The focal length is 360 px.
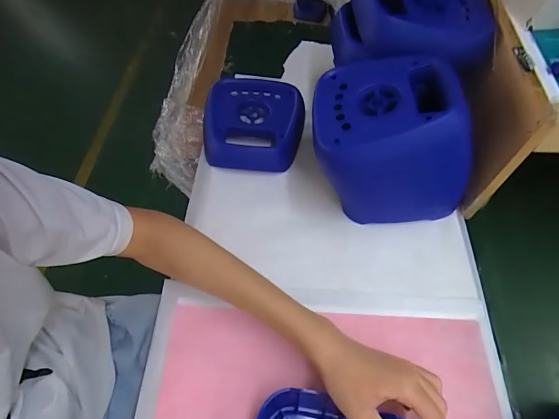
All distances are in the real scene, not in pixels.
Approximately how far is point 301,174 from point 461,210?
24.1cm

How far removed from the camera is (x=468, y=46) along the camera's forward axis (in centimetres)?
44.7

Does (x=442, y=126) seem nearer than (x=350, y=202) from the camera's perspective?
Yes

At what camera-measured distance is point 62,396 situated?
1.466 feet

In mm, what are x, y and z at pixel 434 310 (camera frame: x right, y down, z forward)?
(195, 127, 446)

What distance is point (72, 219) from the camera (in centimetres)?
32.2

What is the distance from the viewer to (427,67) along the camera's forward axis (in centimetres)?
43.1

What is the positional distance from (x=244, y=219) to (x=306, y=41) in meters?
0.44

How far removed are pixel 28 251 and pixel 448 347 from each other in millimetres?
452

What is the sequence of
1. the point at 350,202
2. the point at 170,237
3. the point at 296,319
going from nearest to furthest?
the point at 296,319 → the point at 170,237 → the point at 350,202

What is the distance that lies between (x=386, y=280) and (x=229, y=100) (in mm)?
373

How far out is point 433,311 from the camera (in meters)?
0.45

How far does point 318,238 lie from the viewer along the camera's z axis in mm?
489

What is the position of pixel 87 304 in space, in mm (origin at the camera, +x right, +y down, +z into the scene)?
(-290, 143, 537)

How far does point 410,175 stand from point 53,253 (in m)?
0.39

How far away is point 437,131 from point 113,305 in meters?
0.50

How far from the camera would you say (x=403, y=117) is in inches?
15.60

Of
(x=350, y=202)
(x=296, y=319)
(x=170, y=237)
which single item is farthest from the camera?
(x=350, y=202)

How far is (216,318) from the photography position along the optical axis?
1.414 ft

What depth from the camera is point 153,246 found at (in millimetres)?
387

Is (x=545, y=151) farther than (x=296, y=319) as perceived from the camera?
Yes

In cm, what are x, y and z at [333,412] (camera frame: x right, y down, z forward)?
(5.6, 21.3, 37.3)

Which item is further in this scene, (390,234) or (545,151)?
(390,234)
